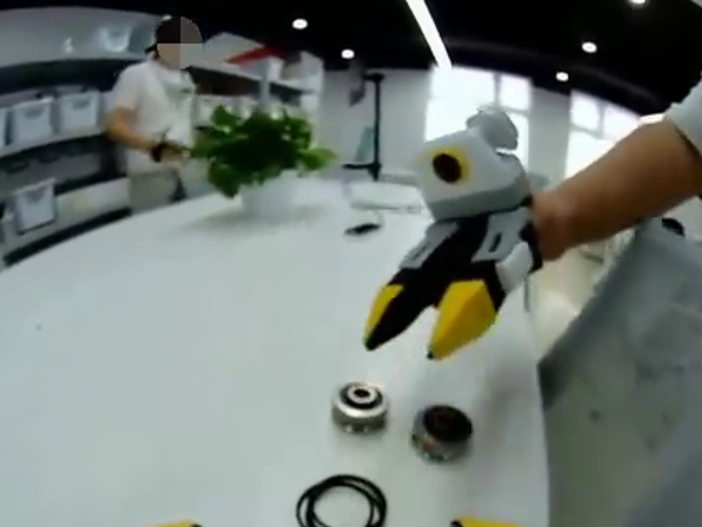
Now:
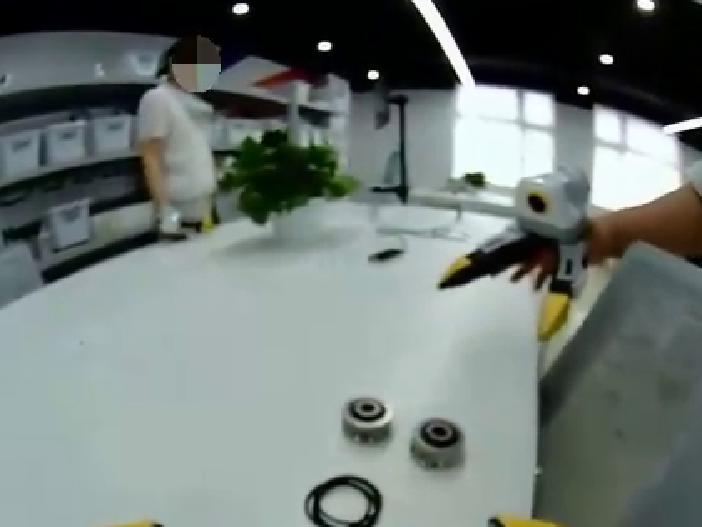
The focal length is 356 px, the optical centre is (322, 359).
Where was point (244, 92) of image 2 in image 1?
[217, 69]
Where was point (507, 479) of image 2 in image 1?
[518, 471]
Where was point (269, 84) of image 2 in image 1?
[242, 61]
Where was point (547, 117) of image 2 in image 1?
[523, 101]
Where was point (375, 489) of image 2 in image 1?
[377, 489]
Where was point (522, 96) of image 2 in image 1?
[498, 79]
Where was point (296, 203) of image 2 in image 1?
[268, 175]
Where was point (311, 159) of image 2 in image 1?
[285, 130]
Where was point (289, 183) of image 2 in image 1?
[261, 155]
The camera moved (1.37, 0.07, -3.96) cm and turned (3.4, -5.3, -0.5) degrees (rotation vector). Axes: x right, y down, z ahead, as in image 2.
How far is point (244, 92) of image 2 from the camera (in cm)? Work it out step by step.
Match in image 1: (217, 69)
Lens distortion: too large to triangulate
Depth by eye: about 243.9 cm
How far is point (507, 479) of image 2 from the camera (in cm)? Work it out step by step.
Match in image 1: (518, 471)
Lens distortion: too large to triangulate
Depth by eye: about 23.3 cm
